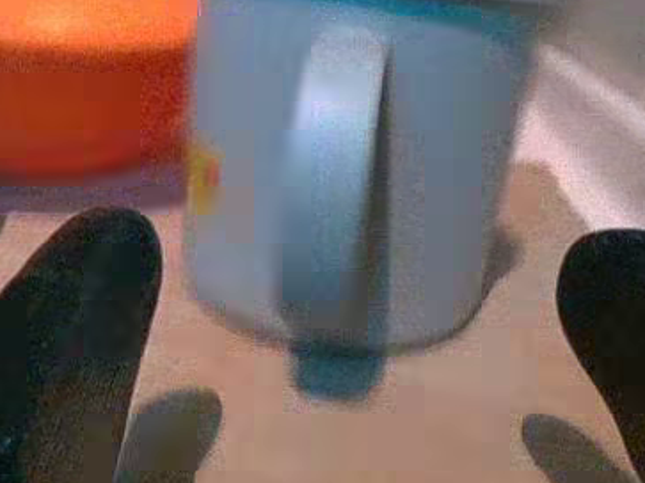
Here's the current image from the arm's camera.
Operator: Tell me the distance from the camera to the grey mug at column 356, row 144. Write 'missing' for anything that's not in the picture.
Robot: 11.5 centimeters
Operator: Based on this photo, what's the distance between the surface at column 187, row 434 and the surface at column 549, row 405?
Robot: 7.4 centimeters
